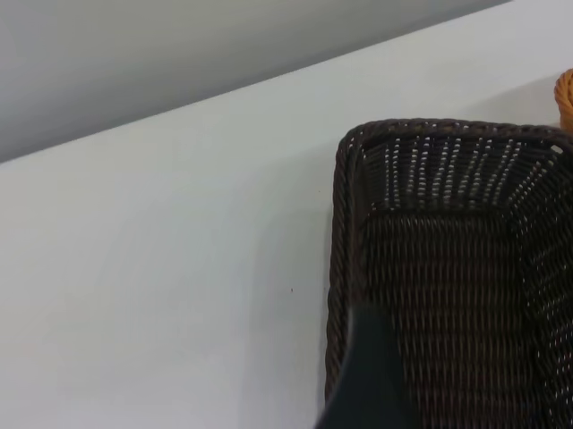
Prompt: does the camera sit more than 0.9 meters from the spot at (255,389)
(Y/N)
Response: N

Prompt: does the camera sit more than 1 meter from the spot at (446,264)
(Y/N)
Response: N

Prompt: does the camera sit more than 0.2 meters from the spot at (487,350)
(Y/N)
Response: Y

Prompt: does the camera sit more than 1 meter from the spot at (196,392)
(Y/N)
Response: N

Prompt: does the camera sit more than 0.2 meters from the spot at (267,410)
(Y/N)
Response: Y

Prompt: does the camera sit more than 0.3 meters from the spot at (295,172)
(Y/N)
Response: Y

